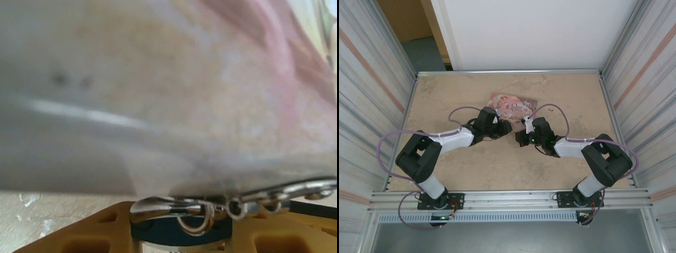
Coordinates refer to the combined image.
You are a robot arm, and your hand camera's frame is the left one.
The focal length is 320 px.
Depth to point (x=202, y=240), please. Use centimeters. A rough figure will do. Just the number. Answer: 7
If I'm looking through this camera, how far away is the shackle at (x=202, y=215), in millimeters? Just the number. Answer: 80
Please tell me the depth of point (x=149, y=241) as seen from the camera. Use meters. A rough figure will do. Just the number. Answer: 0.07
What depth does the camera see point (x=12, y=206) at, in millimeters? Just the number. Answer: 138
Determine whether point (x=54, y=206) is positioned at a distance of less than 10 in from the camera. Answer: yep
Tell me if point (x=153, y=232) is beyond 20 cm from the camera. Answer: nope
